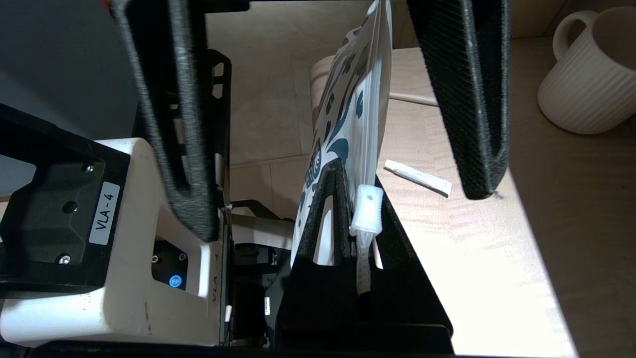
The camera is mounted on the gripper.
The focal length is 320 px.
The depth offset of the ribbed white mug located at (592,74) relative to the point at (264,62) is -118 cm.
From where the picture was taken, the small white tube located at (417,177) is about 35 cm away.
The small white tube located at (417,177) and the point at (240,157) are 101 cm apart.
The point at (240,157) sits 127 cm from the camera.
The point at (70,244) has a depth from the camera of 19 cm.
